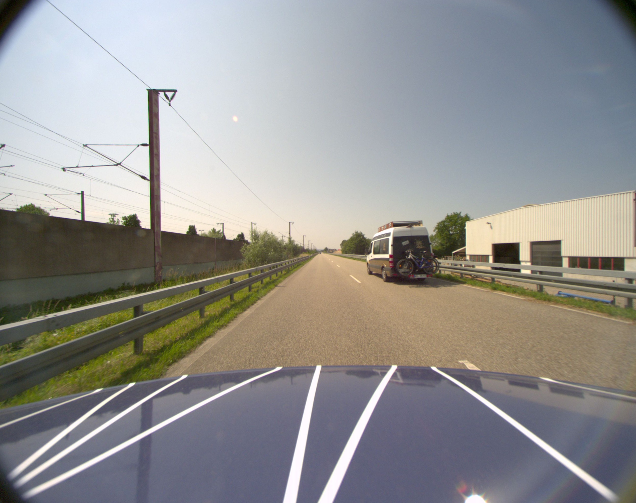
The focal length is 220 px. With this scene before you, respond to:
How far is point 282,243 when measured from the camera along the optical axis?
1262 inches

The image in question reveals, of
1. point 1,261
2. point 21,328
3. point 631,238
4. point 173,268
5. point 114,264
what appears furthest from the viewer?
point 631,238

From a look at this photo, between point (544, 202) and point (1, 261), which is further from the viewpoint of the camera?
point (544, 202)

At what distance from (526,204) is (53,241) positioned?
145 ft

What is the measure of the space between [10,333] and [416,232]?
38.5ft

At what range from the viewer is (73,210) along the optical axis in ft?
77.9

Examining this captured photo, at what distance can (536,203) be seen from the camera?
92.6 feet

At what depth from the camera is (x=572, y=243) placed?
24217 millimetres

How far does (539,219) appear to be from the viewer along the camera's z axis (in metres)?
27.6

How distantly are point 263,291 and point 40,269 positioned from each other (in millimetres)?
7700

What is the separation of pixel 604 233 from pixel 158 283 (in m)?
38.3

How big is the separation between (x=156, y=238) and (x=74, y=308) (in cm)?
635

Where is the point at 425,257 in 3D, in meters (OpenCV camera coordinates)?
(3.72, 0.13, 7.82)

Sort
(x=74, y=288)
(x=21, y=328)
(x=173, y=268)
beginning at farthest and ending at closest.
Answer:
(x=173, y=268) → (x=74, y=288) → (x=21, y=328)

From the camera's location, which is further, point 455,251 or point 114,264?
point 114,264

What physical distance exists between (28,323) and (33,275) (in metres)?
2.55

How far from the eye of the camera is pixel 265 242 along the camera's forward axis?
23386 mm

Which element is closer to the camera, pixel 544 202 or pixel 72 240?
pixel 72 240

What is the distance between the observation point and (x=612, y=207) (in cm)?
2105

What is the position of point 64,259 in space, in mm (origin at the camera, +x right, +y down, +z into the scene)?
(-9808, 231, 8583)

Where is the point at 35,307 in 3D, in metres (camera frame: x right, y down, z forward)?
(-9.74, 1.82, 7.66)

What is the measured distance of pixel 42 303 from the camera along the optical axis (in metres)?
7.90

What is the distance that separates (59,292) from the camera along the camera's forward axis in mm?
8414
